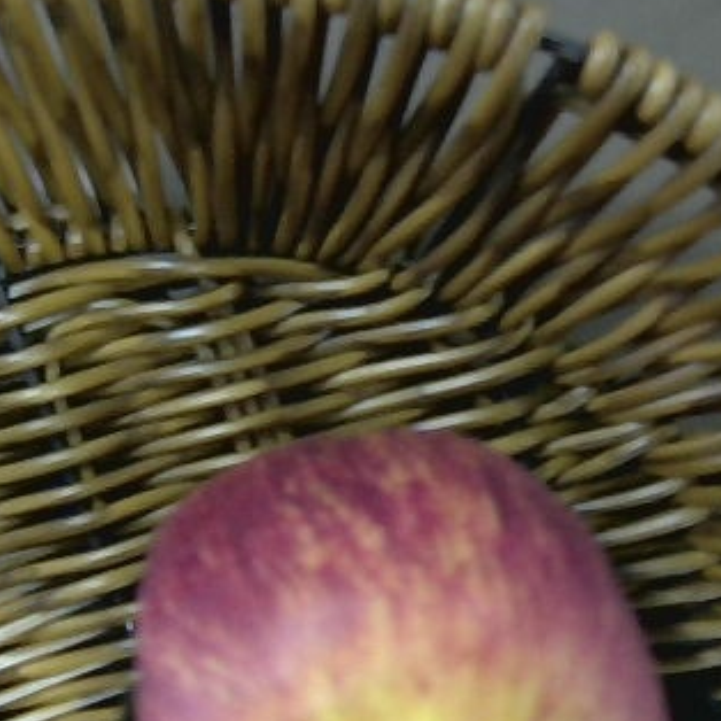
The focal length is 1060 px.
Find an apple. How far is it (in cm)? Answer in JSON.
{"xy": [400, 685], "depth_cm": 9.6}
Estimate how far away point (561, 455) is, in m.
0.162
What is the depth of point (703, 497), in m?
0.159
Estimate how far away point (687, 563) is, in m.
0.164
